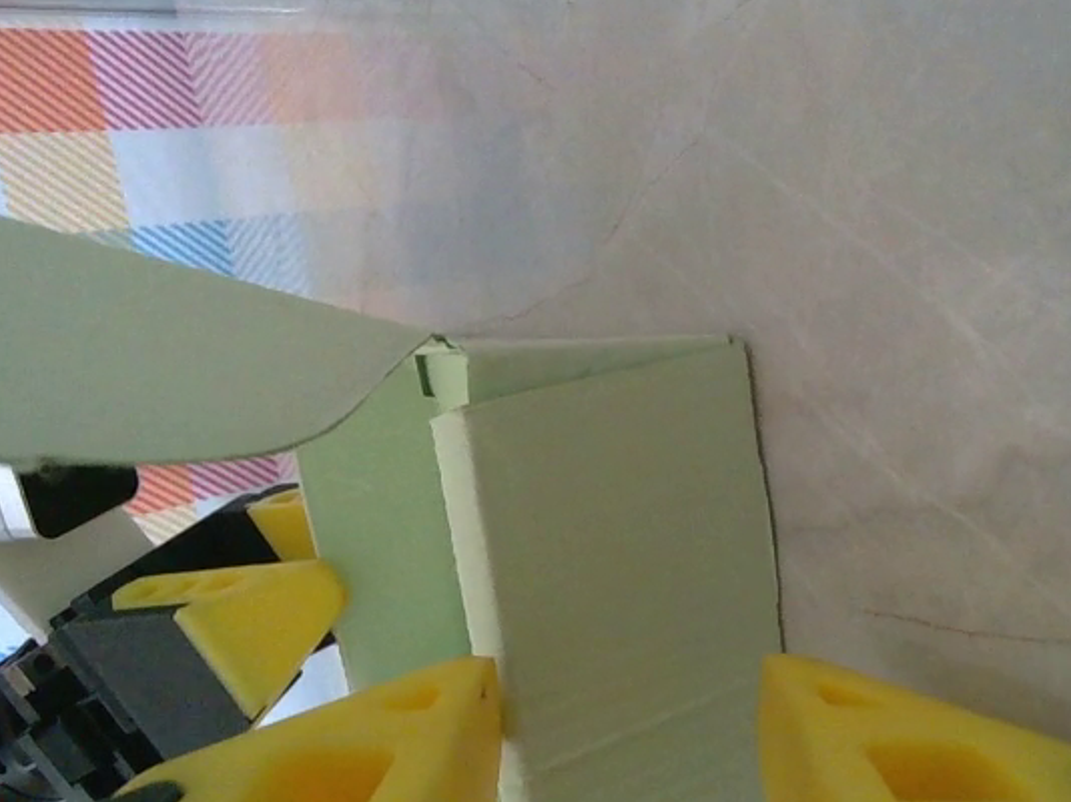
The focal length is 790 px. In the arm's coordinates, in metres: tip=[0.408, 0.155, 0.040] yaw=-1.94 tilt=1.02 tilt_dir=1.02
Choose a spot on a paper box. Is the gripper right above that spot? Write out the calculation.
Paper box: at (548, 508)
Going straight down, the gripper lands at: (717, 659)
Gap right in the picture ≈ -0.011 m
Gap up in the picture ≈ 0.022 m
Picture right, in the arm's axes = (cos(yaw), sin(yaw)) = (cos(-1.94), sin(-1.94)) = (-0.361, -0.933)
Picture up, in the arm's axes = (-sin(yaw), cos(yaw)) = (0.933, -0.361)
Move = gap right * picture right + gap up * picture up = -0.011 * (-0.361, -0.933) + 0.022 * (0.933, -0.361) = (0.024, 0.002) m
New position = tip + move = (0.408, 0.155) + (0.024, 0.002) = (0.432, 0.157) m
Length of the move = sqrt(0.024^2 + 0.002^2) = 0.024 m
Lined up (within 0.02 m)? 0.024 >= 0.02, so no
